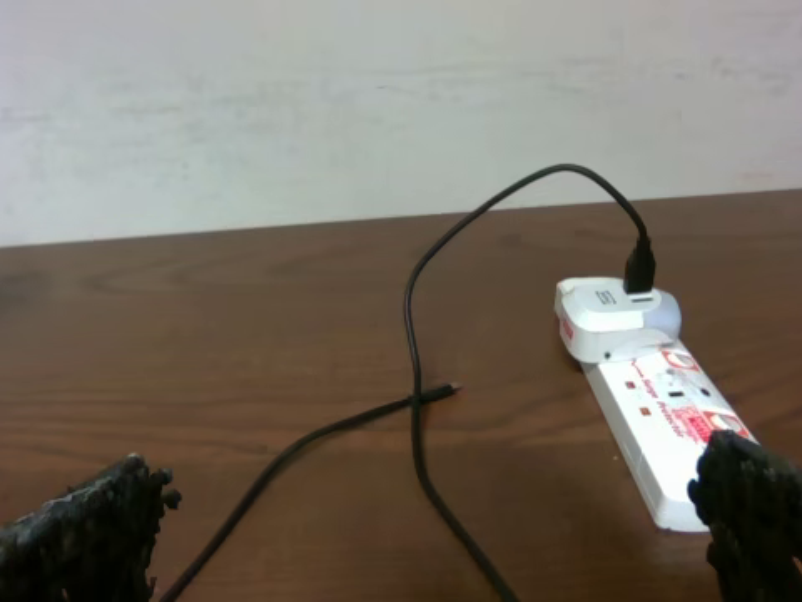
Q: Tell me if the white adapter @ column 665, row 408 is further right than the fingers.
A: Yes.
Q: How far ahead along the tool axis is the white adapter @ column 665, row 408 from the TCP?
A: 0.172 metres.
Q: How far left or right of the fingertips is the black plug @ column 639, row 278?
A: 0.142 metres to the right.
Q: how far do I still have to push forward to be even with the black plug @ column 639, row 278
A: 0.241 metres.
